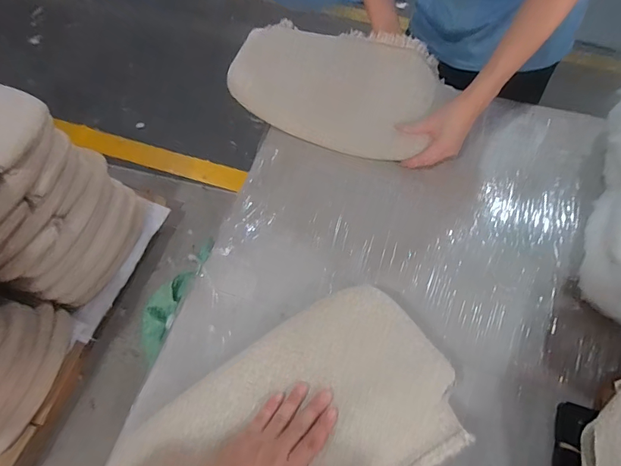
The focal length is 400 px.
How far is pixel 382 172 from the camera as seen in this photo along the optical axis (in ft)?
2.560

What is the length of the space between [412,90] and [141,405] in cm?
71.9

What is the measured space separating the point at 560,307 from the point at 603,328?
68 mm

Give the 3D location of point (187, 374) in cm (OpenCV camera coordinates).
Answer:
(-18.2, 21.1, 58.7)

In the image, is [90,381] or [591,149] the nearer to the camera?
[591,149]

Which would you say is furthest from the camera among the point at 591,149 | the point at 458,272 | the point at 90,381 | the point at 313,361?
the point at 90,381

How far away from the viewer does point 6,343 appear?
42.78 inches

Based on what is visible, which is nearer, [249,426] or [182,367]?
[249,426]

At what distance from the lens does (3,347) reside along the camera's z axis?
1.079m

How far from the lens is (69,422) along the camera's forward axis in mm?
1273

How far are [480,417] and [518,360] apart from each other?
4.28 inches

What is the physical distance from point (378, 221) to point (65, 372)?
1.125 m

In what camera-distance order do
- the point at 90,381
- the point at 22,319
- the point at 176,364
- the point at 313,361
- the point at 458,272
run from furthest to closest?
the point at 90,381, the point at 22,319, the point at 458,272, the point at 176,364, the point at 313,361

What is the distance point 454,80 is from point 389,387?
2.357 ft

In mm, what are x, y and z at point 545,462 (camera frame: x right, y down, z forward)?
(320, 312, 516)

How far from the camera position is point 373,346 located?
535 millimetres

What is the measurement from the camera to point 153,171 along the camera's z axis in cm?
181.7

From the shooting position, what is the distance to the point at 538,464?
20.27 inches

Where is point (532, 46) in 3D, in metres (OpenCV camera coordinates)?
(0.359, -0.300, 0.660)

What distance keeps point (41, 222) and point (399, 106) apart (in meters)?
1.001

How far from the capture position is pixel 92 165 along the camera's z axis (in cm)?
127.0

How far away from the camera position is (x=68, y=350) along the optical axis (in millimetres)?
1262

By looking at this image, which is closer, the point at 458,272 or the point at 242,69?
the point at 458,272
